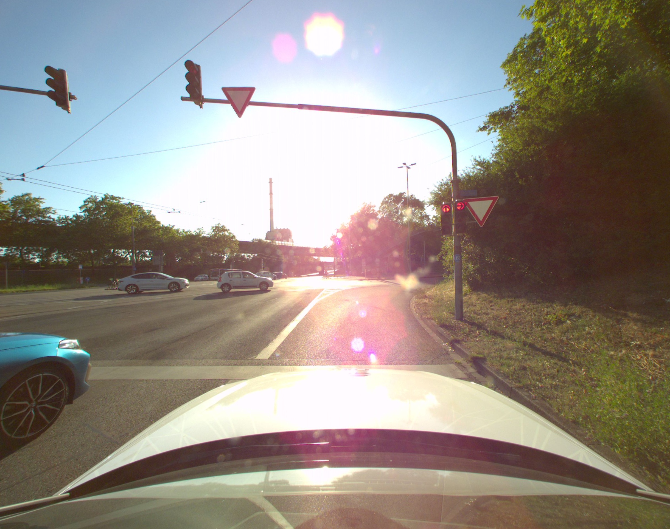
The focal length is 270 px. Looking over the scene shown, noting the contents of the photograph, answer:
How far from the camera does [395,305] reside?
35.0 ft

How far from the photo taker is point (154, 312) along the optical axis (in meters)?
10.5

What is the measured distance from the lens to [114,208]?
56.2 m

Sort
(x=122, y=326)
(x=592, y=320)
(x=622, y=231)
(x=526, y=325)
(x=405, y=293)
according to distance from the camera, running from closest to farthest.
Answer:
1. (x=592, y=320)
2. (x=526, y=325)
3. (x=622, y=231)
4. (x=122, y=326)
5. (x=405, y=293)

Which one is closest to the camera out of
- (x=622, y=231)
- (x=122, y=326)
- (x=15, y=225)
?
(x=622, y=231)

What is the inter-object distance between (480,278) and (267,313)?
8883 mm

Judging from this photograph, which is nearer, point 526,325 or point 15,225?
point 526,325

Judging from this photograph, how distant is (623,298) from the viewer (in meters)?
4.92

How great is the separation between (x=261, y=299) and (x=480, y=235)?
10.5 m

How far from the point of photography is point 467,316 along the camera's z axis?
708 centimetres

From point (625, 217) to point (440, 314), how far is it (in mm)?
4854

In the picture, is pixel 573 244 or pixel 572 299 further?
pixel 573 244

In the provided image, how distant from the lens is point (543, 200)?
6.83 meters

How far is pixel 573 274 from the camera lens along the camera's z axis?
6.83m

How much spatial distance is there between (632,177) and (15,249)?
78.1 m

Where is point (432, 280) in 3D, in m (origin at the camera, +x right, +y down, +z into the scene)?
(10.58, 1.66, 28.24)

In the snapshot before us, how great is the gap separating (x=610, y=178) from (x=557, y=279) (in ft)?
8.71

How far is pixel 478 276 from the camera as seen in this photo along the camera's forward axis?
11.2 metres

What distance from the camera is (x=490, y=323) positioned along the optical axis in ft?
20.3

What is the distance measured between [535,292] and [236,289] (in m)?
17.6

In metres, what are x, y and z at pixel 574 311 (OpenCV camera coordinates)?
(4.99, 0.97, 5.36)

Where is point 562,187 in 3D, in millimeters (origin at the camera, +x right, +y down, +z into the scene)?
(5789, -1920, 6588)

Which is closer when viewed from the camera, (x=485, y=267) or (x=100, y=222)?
(x=485, y=267)
